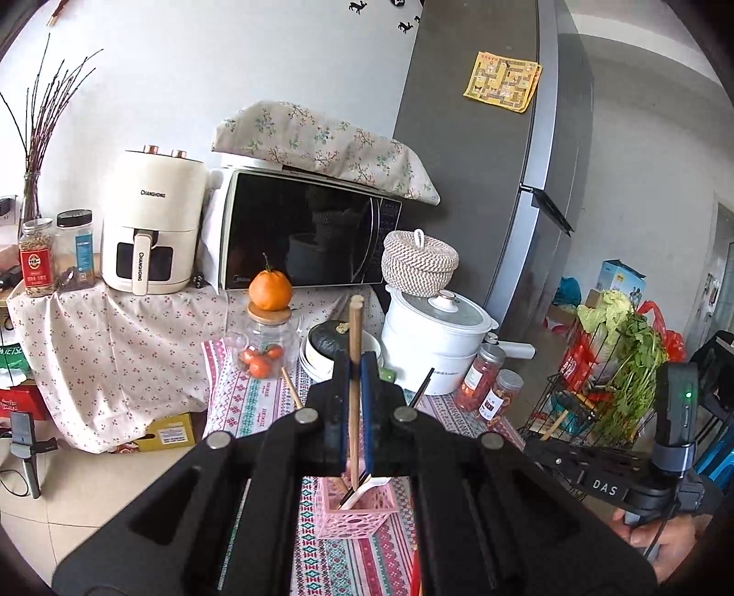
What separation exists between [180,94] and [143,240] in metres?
0.468

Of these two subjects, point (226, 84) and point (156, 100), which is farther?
point (226, 84)

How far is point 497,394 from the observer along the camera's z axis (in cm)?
45.9

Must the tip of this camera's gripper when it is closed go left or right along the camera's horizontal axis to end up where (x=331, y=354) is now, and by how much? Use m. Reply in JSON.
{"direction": "left", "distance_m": 0.041}

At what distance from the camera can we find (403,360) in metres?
0.537

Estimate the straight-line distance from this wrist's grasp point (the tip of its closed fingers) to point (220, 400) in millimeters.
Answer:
387

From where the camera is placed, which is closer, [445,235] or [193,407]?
[193,407]

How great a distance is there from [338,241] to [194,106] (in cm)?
56.3

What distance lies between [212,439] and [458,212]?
2.760ft

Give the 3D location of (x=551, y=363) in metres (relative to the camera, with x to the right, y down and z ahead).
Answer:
(1.369, 0.524, 1.567)

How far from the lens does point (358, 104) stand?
2.765ft

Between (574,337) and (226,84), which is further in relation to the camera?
(226,84)

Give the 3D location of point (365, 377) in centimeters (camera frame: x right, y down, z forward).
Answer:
(0.4, 3.3, 10.0)

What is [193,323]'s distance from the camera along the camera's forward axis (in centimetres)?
54.9

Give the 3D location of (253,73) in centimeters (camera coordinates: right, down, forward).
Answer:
(-29.3, -62.7, 60.7)

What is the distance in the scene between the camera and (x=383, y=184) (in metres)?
0.632

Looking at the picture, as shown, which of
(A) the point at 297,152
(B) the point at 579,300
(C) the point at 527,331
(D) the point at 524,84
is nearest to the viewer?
(A) the point at 297,152

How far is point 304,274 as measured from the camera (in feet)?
2.101

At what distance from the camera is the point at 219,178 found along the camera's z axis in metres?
0.533

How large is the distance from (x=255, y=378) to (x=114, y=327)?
331 mm

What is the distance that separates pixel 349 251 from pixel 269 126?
1.199 feet

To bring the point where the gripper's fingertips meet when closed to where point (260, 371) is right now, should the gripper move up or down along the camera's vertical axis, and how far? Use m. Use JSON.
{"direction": "down", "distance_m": 0.115}

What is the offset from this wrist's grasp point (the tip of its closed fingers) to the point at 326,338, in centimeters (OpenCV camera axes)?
(-5.0, 5.5, 37.7)

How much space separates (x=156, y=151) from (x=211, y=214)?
0.194 m

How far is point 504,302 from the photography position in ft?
2.242

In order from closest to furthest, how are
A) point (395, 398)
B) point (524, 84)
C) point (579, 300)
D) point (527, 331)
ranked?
point (395, 398) → point (524, 84) → point (527, 331) → point (579, 300)

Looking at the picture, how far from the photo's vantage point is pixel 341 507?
24.1 centimetres
